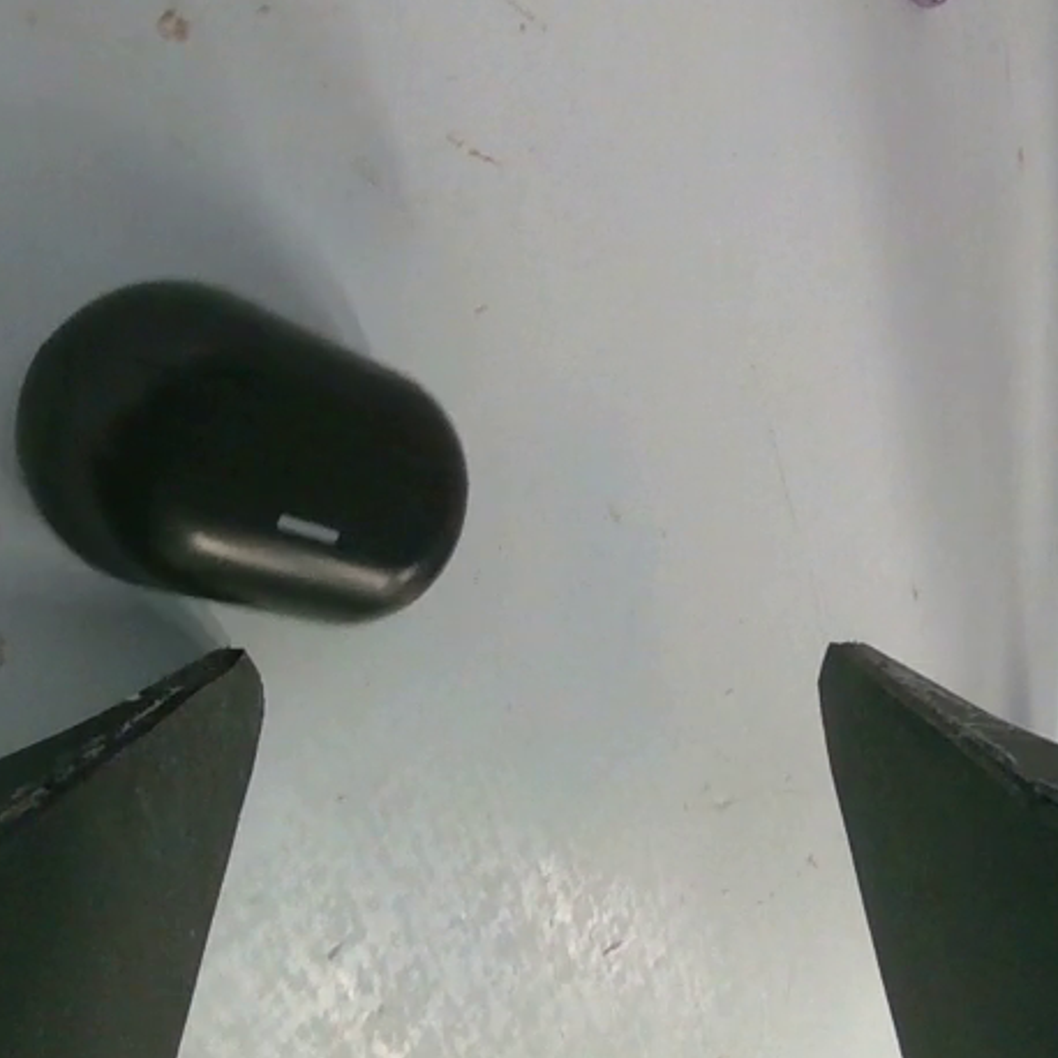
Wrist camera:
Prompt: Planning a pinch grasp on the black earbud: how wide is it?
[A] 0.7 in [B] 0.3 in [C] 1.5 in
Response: C

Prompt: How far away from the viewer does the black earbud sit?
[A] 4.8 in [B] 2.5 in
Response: A

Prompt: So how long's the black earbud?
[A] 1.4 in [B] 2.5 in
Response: B

